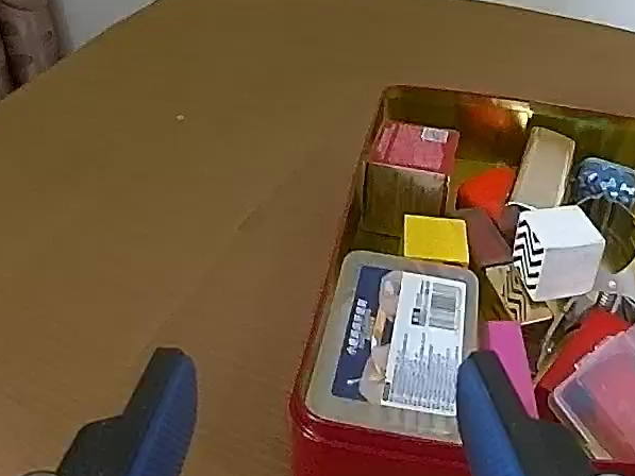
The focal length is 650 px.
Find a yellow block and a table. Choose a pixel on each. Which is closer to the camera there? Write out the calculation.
Yellow block: at (435, 240), depth ~ 30.3 cm
Table: at (81, 240), depth ~ 35.9 cm
Comparison: 30.3 < 35.9
Answer: yellow block
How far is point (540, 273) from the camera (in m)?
0.273
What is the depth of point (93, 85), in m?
0.515
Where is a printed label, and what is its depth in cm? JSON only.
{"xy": [403, 336], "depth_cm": 25.3}
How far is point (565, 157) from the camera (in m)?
0.353
